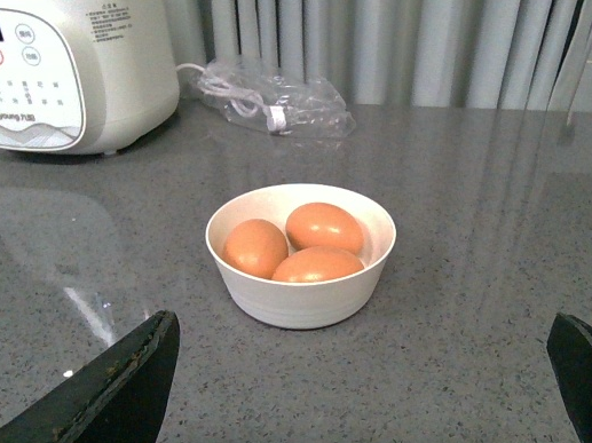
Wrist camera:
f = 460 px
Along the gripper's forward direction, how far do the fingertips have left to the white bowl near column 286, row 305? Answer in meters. Approximately 0.120 m.
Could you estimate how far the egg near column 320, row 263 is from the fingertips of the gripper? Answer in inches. Distance is 6.3 in.
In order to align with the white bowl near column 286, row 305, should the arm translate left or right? Left, that's it.
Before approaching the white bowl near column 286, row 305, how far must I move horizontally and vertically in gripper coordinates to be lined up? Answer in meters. Move 0.026 m left and 0.095 m down.
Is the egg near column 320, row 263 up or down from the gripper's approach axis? You'd move down.
